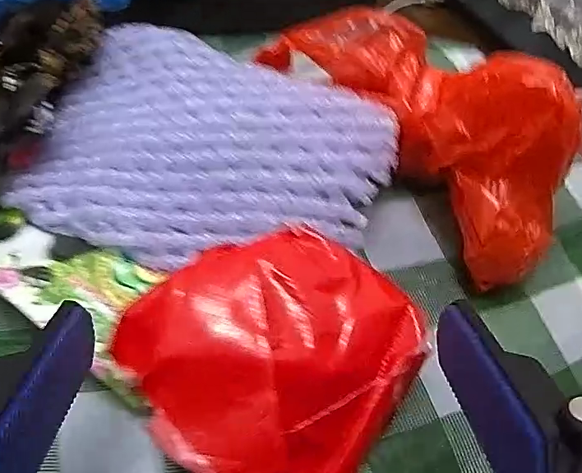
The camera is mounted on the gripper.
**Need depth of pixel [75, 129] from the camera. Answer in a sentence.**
The camera is separated from pixel [75, 129] by 0.175 meters.

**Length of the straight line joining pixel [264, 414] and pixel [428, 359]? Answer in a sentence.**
From pixel [264, 414] to pixel [428, 359] it is 0.071 meters.

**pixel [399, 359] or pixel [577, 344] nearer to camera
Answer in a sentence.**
Of pixel [399, 359] and pixel [577, 344], the lower depth value goes to pixel [399, 359].

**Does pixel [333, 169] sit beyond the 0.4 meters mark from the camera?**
Nope

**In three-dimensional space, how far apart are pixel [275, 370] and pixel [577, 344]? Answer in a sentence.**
Going straight from pixel [275, 370] to pixel [577, 344] covers 0.124 meters.

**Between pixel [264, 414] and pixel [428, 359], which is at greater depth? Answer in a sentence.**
Of pixel [264, 414] and pixel [428, 359], the more remote from the camera is pixel [428, 359].

